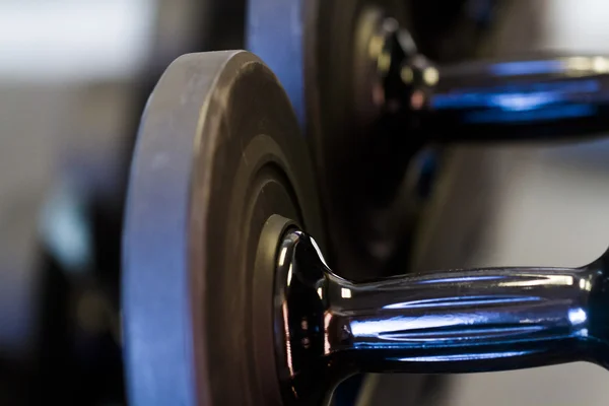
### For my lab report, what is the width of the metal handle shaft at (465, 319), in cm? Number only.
3.7

